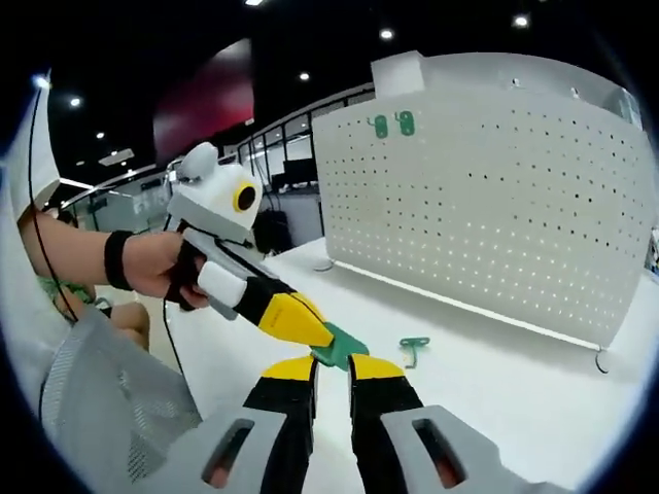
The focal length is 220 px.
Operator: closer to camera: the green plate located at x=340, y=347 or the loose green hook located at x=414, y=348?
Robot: green plate
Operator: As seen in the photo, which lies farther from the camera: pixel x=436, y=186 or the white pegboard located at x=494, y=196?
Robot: pixel x=436, y=186
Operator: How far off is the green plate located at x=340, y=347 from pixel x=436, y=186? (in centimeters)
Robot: 29.4
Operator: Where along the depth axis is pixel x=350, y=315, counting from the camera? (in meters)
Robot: 0.372
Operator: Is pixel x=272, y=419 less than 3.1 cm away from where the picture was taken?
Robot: No.
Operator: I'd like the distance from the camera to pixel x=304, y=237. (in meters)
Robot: 2.529
